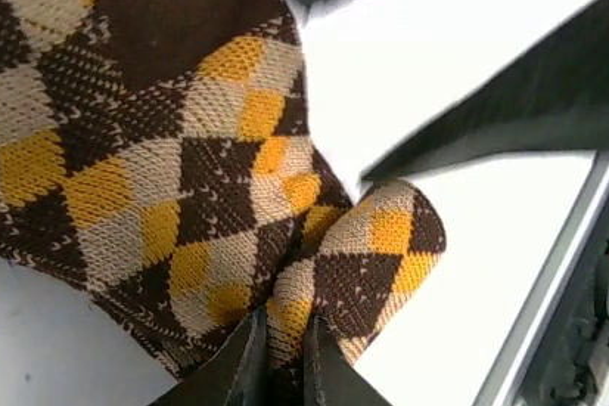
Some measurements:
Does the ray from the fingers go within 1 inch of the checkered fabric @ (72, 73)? no
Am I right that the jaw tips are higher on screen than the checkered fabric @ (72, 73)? no
